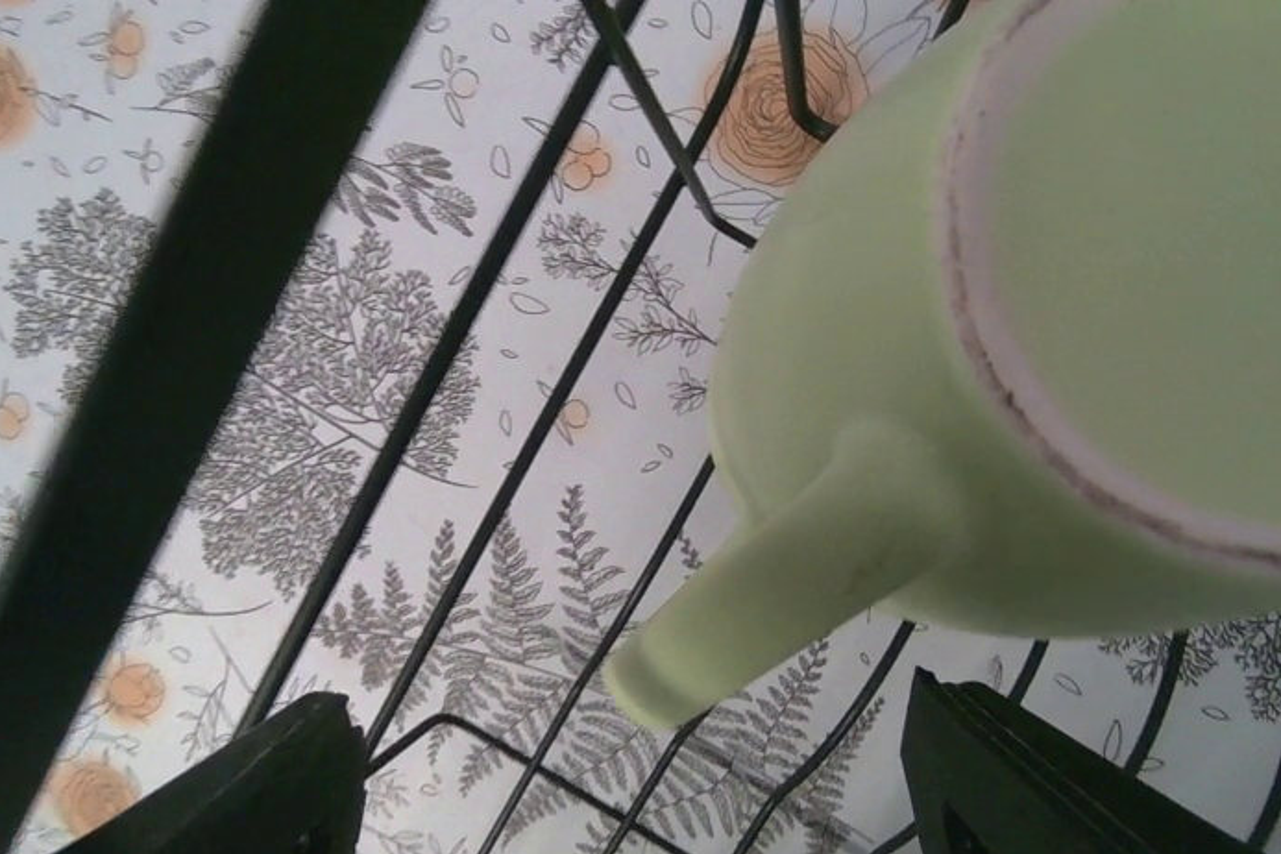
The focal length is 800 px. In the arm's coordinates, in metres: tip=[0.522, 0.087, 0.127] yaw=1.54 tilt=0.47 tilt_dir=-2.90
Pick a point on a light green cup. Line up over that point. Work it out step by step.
Light green cup: at (1063, 378)
Going straight down, the gripper lands at: (657, 714)
Gap right in the picture ~ 0.039 m
Gap up in the picture ~ 0.039 m
Picture right, in the arm's axes = (cos(yaw), sin(yaw)) = (cos(1.54), sin(1.54)) = (0.031, 1.000)
Picture up, in the arm's axes = (-sin(yaw), cos(yaw)) = (-1.000, 0.031)
Move = gap right * picture right + gap up * picture up = 0.039 * (0.031, 1.000) + 0.039 * (-1.000, 0.031) = (-0.038, 0.040) m
New position = tip + move = (0.522, 0.087) + (-0.038, 0.040) = (0.484, 0.127) m
Length of the move = sqrt((-0.038)**2 + 0.040**2) = 0.055 m
Already lined up (within 0.02 m)? 0.055 >= 0.02, so no
